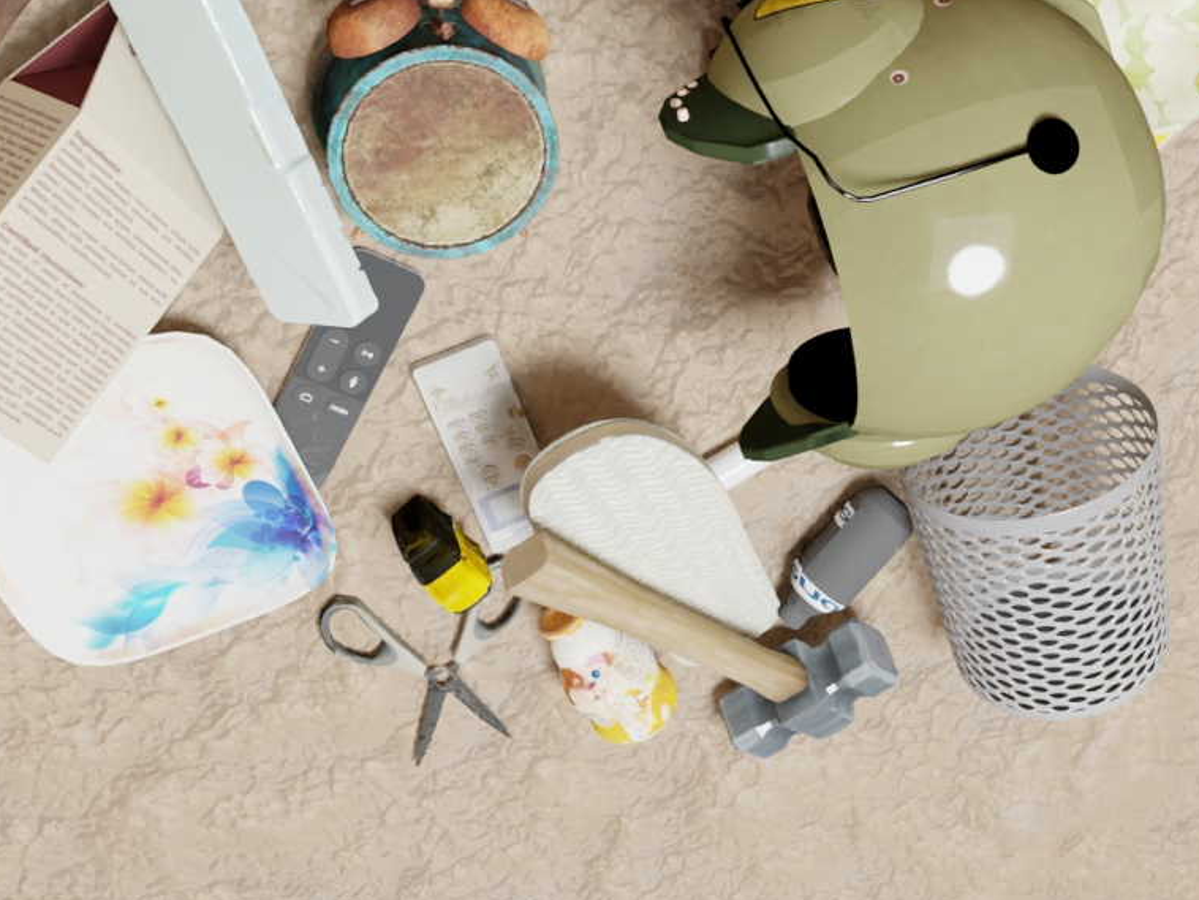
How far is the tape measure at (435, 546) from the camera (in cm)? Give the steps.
Opposite edges: (398, 507), (480, 601)
Physical size parallel to the image plane: about 7.4 cm
Apparent size = sqrt((480 - 398)^2 + (601 - 507)^2) = 125 px
Focal length: about 1450 px
Distance from the camera = focal length * physical size / apparent size = 1450 * 7.4 / 125 = 85.8 cm
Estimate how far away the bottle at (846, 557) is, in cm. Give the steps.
Opposite edges: (897, 497), (783, 622)
Physical size parallel to the image plane: about 11.2 cm
Apparent size = sqrt((897 - 783)^2 + (622 - 497)^2) = 169 px
Distance from the camera = focal length * physical size / apparent size = 1450 * 11.2 / 169 = 96.1 cm
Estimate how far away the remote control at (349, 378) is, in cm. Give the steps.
Opposite edges: (404, 264), (302, 462)
Physical size parallel to the image plane: about 12.6 cm
Apparent size = sqrt((404 - 302)^2 + (462 - 264)^2) = 223 px
Distance from the camera = focal length * physical size / apparent size = 1450 * 12.6 / 223 = 81.9 cm
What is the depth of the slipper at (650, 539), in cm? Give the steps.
Opposite edges: (526, 469), (779, 601)
Physical size parallel to the image plane: about 17.2 cm
Apparent size = sqrt((779 - 526)^2 + (601 - 469)^2) = 285 px
Distance from the camera = focal length * physical size / apparent size = 1450 * 17.2 / 285 = 87.5 cm
